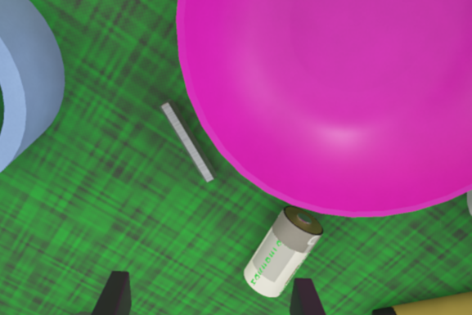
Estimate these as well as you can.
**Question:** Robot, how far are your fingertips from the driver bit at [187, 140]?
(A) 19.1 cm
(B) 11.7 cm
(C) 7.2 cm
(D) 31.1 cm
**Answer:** B

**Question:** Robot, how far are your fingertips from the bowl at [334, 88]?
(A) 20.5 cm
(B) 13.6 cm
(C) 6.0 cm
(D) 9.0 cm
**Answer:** B

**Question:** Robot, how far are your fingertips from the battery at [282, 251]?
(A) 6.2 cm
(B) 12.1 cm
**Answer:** B

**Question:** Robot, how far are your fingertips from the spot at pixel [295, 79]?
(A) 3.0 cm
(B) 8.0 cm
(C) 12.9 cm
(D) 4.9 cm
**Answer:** C

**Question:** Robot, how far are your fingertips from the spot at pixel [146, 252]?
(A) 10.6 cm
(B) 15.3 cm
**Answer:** B

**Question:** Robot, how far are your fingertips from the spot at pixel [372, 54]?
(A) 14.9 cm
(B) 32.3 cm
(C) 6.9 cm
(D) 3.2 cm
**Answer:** A

